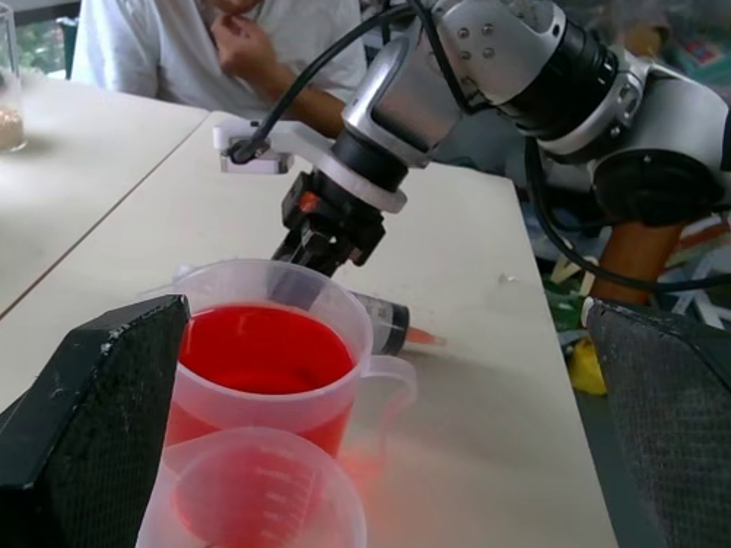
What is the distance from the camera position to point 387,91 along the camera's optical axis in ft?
1.01

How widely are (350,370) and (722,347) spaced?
0.565 ft

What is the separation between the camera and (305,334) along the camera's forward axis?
0.27 metres

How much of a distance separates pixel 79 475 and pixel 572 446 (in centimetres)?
35.4

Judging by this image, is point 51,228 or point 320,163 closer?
point 320,163

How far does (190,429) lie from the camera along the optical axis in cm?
22.0

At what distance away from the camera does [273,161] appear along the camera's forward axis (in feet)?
1.11

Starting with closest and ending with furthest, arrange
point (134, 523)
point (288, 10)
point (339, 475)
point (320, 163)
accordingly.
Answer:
point (134, 523) → point (339, 475) → point (320, 163) → point (288, 10)

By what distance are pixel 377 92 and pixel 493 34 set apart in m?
0.07

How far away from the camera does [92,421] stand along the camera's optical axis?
64 millimetres

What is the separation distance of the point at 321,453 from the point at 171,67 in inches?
34.13

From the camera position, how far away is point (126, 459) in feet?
0.24

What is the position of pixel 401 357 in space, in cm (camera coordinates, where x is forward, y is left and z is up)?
(39.3, -2.4, -5.7)

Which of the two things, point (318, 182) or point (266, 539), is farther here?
point (318, 182)

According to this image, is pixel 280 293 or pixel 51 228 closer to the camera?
pixel 280 293

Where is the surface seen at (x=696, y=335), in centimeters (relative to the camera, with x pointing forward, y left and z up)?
(7.7, -4.3, -0.8)

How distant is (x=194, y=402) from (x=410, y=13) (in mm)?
231

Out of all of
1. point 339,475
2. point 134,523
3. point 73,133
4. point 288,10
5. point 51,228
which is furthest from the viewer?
point 288,10

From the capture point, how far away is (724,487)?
69 millimetres

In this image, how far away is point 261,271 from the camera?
0.27 m

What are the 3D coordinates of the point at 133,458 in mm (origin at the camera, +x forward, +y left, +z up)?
(74, 31, -25)

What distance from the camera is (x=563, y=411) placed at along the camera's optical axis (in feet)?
1.28

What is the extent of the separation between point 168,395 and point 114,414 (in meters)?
0.02
